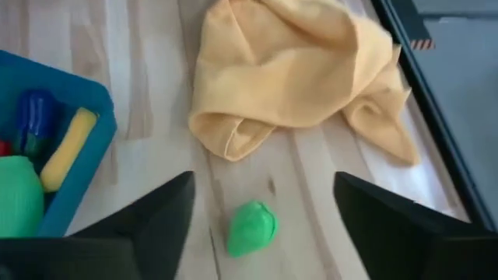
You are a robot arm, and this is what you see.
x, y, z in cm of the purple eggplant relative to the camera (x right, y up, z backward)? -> (-21.1, 2.2, -24.8)
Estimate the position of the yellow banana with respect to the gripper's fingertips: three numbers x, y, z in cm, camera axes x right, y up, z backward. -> (-18.8, 0.9, -14.0)
